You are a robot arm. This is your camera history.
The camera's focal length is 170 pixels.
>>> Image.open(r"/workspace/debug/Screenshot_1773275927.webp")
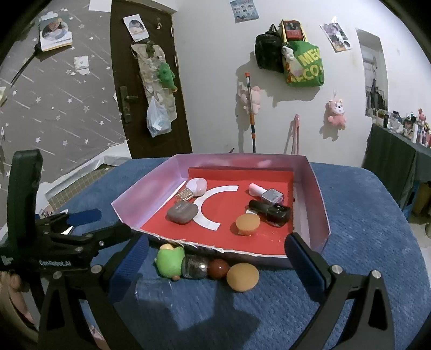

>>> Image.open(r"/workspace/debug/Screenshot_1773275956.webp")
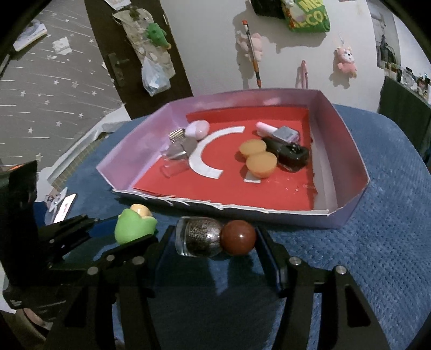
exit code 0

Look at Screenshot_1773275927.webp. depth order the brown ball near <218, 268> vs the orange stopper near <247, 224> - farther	orange stopper
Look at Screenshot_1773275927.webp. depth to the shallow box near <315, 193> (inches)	8.5
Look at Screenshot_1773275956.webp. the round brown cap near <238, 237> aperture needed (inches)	1.0
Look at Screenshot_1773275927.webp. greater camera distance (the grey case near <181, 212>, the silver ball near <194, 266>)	grey case
